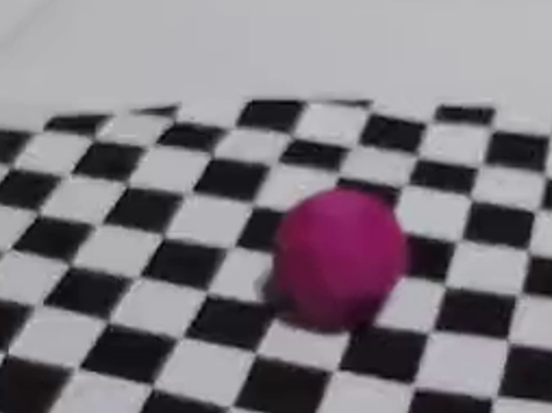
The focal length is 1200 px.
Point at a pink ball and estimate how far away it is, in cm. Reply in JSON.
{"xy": [342, 242], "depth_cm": 28.9}
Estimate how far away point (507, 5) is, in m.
0.442
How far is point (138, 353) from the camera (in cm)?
29.6
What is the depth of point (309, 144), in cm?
36.9
